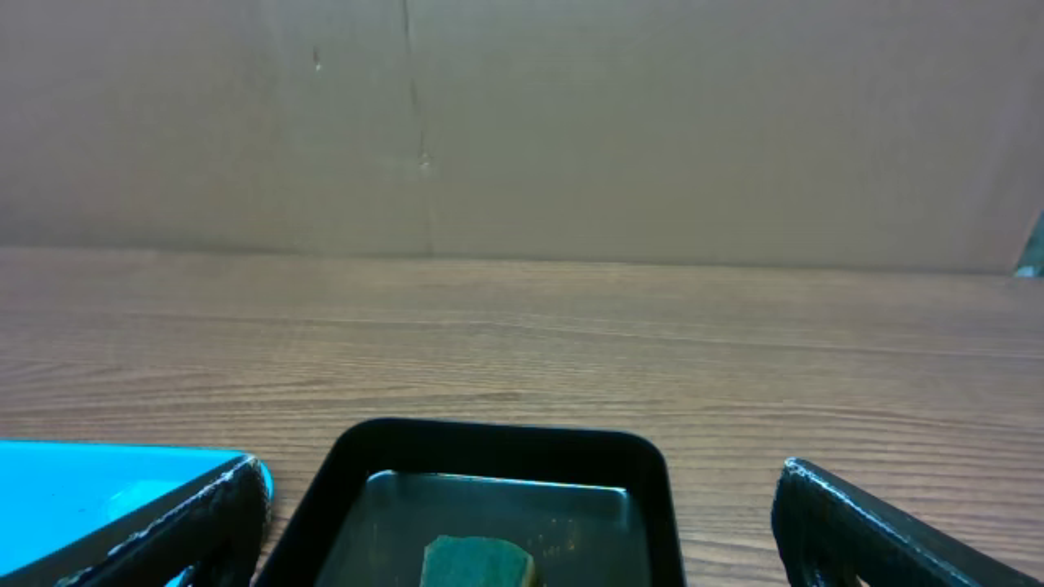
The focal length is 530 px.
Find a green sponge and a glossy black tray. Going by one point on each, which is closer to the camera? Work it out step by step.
Green sponge: at (477, 561), depth ≈ 24.5 cm
Glossy black tray: at (557, 489), depth ≈ 31.9 cm
Comparison: 24.5 < 31.9
Answer: green sponge
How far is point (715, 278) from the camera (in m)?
0.587
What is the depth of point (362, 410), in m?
0.397
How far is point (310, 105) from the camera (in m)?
0.579
